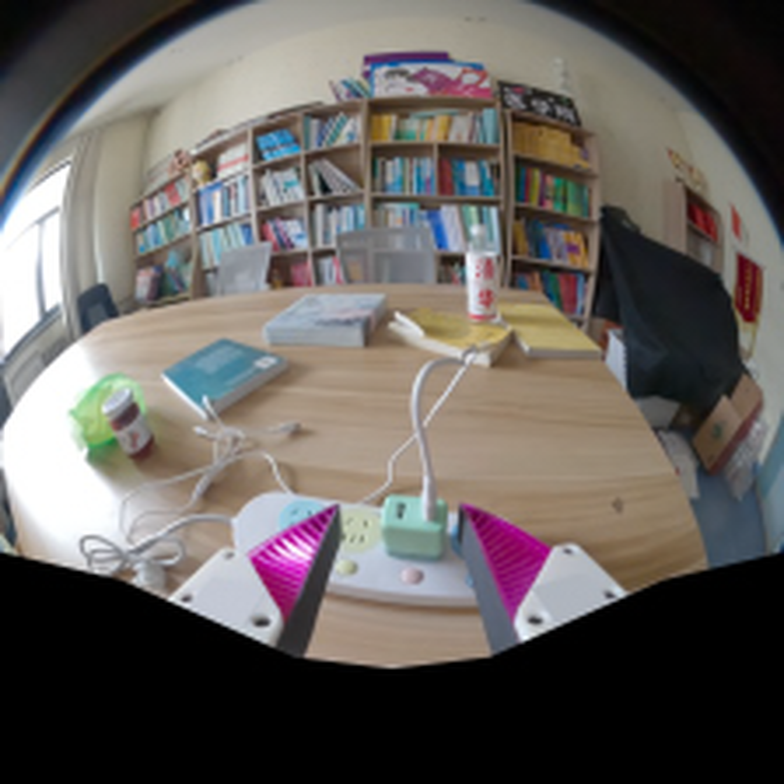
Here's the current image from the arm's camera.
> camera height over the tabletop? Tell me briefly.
The camera is at 9.3 inches.
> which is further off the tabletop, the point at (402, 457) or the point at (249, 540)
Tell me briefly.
It's the point at (249, 540).
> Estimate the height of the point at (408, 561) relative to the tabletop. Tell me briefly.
It's 1.2 inches up.
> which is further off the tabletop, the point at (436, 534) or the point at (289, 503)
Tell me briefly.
The point at (436, 534) is higher.
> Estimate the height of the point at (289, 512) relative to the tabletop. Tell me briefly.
Its height is 1.2 inches.
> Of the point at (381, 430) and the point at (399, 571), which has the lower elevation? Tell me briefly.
It's the point at (381, 430).
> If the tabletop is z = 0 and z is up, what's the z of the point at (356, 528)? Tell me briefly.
It's 1.3 inches up.
